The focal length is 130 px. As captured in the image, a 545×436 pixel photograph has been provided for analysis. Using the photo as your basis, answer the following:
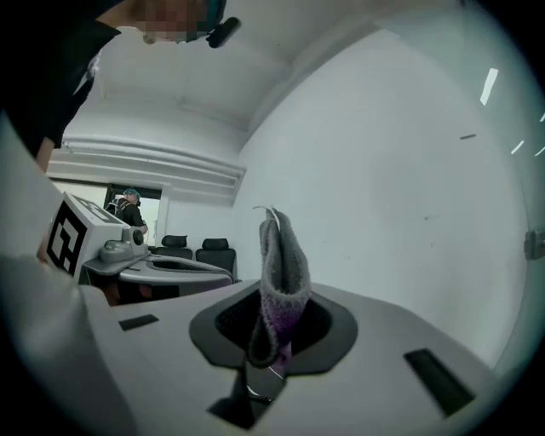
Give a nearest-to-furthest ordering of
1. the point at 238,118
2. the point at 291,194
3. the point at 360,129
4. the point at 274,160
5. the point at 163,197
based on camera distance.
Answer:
the point at 360,129 < the point at 291,194 < the point at 274,160 < the point at 163,197 < the point at 238,118

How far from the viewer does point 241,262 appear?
1.39m

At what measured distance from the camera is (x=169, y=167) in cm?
126.9

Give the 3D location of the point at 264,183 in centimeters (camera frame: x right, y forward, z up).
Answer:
(-11.5, 115.3, 36.1)

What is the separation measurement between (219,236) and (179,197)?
0.76m

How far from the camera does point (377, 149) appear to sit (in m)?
0.45

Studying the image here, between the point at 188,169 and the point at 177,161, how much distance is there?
192mm

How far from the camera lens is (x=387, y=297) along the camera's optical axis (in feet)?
1.22

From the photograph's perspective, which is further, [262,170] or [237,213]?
[237,213]

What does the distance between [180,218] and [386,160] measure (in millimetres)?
1985

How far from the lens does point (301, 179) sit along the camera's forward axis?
0.80 meters

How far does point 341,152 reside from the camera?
0.59 m

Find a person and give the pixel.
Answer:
(130, 205)

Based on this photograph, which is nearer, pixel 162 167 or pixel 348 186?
pixel 348 186

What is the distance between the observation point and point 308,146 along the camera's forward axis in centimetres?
77.4

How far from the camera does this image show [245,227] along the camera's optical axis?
54.63 inches

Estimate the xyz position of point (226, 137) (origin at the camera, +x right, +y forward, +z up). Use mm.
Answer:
(-768, 1691, 1310)

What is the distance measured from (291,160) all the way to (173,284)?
981 millimetres
